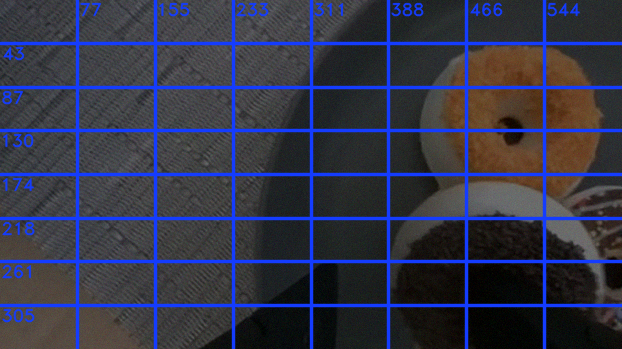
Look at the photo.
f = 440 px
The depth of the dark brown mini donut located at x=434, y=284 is 9.7 centimeters.
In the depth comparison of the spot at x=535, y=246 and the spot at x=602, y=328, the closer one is the spot at x=602, y=328.
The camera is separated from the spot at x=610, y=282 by 11.5 centimeters.
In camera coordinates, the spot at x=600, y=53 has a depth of 14.2 centimeters.
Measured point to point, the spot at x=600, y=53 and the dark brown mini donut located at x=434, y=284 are 10.6 centimeters apart.
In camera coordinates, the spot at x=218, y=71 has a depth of 15.4 centimeters.
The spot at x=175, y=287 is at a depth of 14.2 centimeters.
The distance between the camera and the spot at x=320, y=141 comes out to 14.0 centimeters.
